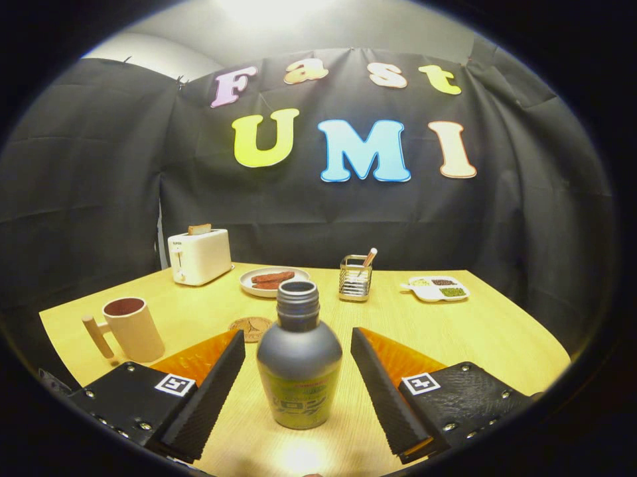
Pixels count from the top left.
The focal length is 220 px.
> Check: the bottle located at (299, 358) nearer than 2 inches to camera? Answer yes or no.
no
> For this image, determine the depth of the spot at (174, 166). Give it in inches. Digits only.
38.4
> please estimate depth for the coaster located at (251, 328)
Give it in inches. Digits only.
14.0
> I'd like the distance from the camera to the cup located at (132, 328). Give it in inches. Digits only.
7.4
> What's the depth of the spot at (210, 187) in this frame, in inches? Digits only.
36.5
> How much more distant than the spot at (375, 279) is the spot at (368, 193), in inches? Digits only.
6.1
> Find the distance between the spot at (268, 191) and the camera. Give it in inches. Digits only.
33.6
